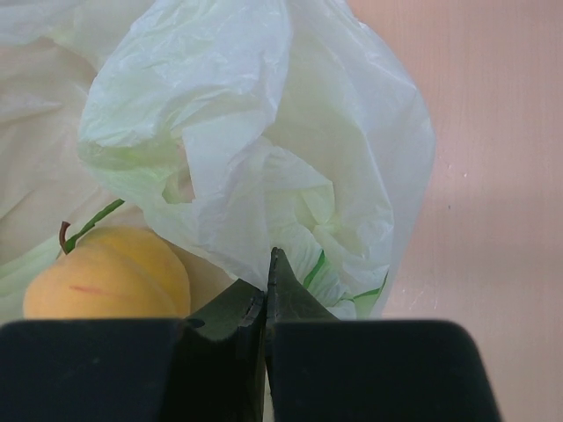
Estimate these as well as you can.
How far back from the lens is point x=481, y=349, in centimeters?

21.2 cm.

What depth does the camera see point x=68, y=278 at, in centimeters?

15.0 cm.

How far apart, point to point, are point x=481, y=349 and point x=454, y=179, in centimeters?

10.6 cm.

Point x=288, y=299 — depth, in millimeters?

91 mm.

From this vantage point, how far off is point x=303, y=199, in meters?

0.178 m.

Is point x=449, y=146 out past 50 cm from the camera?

No.

